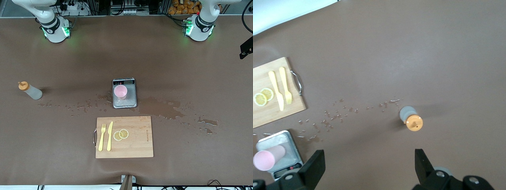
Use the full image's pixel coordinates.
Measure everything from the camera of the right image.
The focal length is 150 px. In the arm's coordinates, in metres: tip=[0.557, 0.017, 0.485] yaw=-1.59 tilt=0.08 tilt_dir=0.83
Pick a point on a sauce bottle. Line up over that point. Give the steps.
Sauce bottle: at (411, 119)
Spot straight below the gripper: (384, 102)
Error right in the image: about 0.092 m
Error up in the image: about -0.040 m
Image right, in the arm's axes = (cos(yaw), sin(yaw)) = (cos(-1.59), sin(-1.59)) = (-0.019, -1.000)
Image up, in the arm's axes = (-sin(yaw), cos(yaw)) = (1.000, -0.019)
Move = error right * image right + error up * image up = 0.092 * (-0.019, -1.000) + (-0.040) * (1.000, -0.019) = (-0.042, -0.091) m
Target = tip + move = (0.557, 0.017) + (-0.042, -0.091) = (0.515, -0.074) m
Length of the move = sqrt((-0.042)^2 + (-0.091)^2) = 0.100 m
Already lined up (within 0.02 m)? 0.100 >= 0.02, so no
